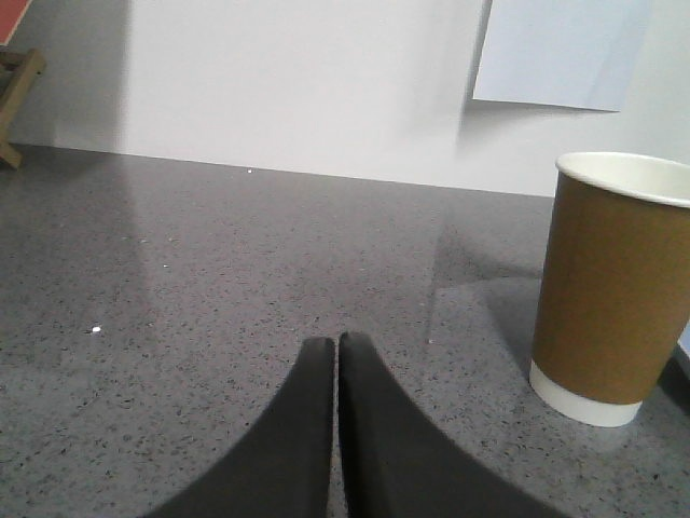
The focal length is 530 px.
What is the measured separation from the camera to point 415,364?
0.30 meters

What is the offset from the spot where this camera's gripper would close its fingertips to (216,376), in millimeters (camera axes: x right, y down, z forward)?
(-62, 44, 162)

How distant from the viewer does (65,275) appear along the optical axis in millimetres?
381

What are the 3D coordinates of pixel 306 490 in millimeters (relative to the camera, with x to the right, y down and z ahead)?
(-3, 30, 64)

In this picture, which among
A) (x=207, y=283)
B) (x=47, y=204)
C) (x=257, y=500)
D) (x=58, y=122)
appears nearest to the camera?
(x=257, y=500)

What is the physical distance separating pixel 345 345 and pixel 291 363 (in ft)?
0.64

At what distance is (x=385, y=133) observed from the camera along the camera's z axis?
685 millimetres

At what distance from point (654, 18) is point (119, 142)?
67.0 cm

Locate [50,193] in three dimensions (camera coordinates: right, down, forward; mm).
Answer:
(-287, -42, 546)

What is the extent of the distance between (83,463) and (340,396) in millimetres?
170

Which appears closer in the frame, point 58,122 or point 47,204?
point 47,204

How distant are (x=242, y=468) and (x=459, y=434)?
0.695 ft

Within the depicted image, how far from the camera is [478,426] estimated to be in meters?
0.26

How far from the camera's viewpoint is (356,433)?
0.277ft

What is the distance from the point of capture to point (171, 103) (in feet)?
2.24

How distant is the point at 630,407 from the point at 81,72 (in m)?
0.68

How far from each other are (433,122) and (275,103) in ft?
0.66

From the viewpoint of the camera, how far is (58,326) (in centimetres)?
32.0

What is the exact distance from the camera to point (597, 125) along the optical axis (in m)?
0.67

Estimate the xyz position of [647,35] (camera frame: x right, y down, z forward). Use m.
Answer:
(0.364, -0.232, 0.623)

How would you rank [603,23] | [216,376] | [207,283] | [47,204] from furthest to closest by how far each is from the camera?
[603,23]
[47,204]
[207,283]
[216,376]

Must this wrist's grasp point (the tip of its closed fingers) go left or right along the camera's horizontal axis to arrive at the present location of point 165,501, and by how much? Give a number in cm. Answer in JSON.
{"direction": "left", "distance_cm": 6.6}

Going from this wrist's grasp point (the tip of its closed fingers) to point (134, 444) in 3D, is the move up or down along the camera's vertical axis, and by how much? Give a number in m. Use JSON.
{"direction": "down", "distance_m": 0.061}

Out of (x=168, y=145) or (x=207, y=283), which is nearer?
(x=207, y=283)

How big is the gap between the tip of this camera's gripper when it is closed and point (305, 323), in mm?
219

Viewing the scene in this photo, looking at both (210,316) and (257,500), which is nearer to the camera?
(257,500)

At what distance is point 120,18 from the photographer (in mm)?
648
